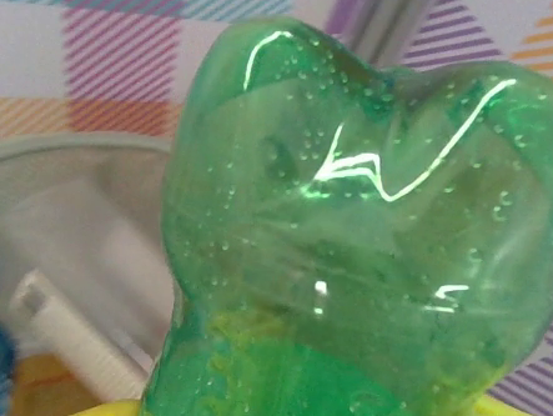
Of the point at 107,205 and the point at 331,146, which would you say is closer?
the point at 331,146

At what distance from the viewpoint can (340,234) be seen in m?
0.07

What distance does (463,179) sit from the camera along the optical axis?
7.8cm

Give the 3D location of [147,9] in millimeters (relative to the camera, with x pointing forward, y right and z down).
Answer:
(381, -99, -152)

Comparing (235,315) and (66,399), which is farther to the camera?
(66,399)

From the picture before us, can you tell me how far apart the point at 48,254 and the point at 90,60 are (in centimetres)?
22.9

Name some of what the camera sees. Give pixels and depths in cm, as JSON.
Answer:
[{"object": "green bottle", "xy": [362, 284], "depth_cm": 6.9}]

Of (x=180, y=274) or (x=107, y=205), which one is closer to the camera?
(x=180, y=274)

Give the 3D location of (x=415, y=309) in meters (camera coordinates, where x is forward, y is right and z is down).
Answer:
(0.069, 0.020, 0.014)

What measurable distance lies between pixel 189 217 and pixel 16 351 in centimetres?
18.7

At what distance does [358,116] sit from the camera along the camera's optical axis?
82 mm

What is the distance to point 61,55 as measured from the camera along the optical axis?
1.287 feet

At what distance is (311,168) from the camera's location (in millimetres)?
77

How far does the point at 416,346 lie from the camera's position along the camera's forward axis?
6.7 centimetres

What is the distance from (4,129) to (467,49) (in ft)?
1.28

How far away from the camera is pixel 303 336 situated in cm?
6.5

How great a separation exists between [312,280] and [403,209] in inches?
0.74

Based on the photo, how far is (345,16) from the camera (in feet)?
1.44
